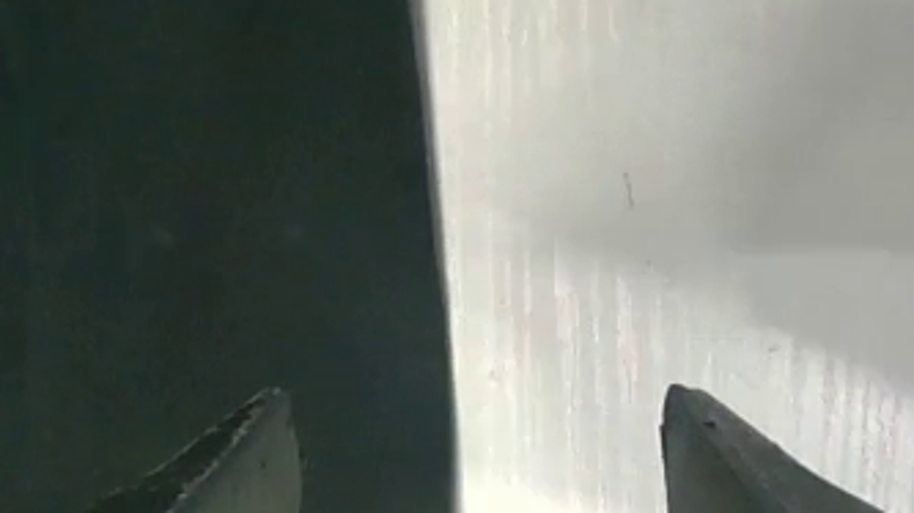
the black cloth located at 15,31 depth from viewpoint: 21.8 cm
lateral correction for the black cloth located at 15,31: left
